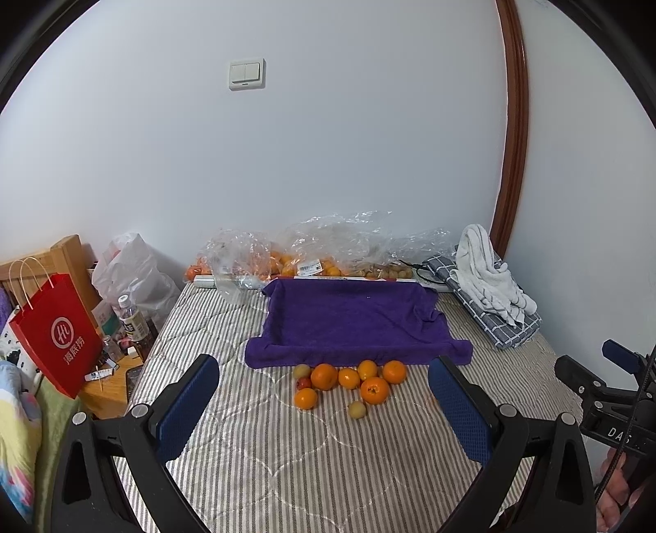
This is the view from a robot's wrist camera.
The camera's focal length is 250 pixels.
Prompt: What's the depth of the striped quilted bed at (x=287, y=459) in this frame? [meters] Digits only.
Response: 0.259

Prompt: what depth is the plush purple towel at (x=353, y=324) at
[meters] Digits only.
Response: 0.482

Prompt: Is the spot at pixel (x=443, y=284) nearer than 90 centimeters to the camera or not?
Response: Yes

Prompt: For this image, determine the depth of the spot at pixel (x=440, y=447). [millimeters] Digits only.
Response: 269

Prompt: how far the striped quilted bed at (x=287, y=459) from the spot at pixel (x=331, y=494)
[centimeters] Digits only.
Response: 7.2

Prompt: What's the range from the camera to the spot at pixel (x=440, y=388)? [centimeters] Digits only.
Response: 9.5

